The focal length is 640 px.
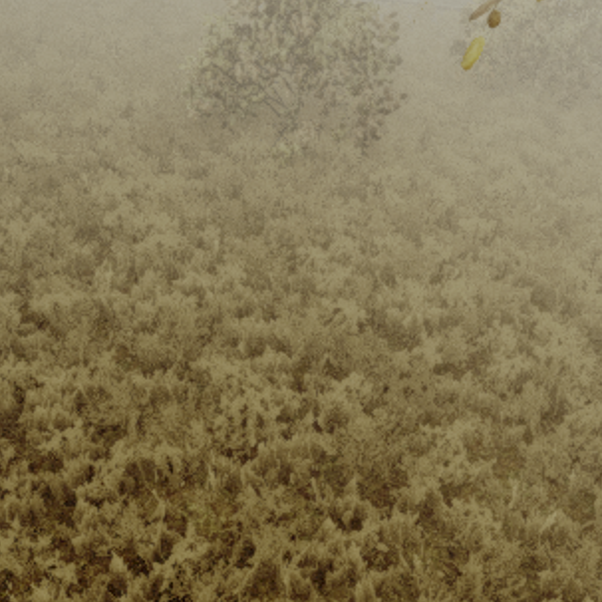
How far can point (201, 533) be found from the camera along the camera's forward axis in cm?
581

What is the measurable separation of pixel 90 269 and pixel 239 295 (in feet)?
6.93

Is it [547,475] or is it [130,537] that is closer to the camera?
[130,537]

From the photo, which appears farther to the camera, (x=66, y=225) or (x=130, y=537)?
(x=66, y=225)

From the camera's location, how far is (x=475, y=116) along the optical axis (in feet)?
43.6

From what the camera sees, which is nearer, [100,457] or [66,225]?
[100,457]

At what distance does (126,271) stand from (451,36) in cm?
1371

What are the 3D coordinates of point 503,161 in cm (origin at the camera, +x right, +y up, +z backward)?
(362, 249, -1077)

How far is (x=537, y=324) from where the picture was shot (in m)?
7.36

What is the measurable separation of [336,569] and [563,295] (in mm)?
4766

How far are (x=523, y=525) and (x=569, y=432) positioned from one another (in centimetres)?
104

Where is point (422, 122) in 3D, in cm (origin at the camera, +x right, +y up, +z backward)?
(249, 365, -1239)

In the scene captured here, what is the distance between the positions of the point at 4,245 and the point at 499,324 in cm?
627

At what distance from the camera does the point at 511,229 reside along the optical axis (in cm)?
968

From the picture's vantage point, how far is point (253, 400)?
6.14m

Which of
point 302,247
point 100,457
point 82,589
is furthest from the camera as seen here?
point 302,247

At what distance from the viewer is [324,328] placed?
715 cm

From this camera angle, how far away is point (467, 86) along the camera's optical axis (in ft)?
45.4

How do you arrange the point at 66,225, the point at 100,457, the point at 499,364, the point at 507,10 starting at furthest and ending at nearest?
the point at 507,10 → the point at 66,225 → the point at 499,364 → the point at 100,457

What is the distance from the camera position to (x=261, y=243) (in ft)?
26.7

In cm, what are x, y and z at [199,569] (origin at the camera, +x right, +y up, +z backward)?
(-78, -215, -557)

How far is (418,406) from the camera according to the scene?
6688 mm

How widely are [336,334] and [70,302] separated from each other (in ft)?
9.66
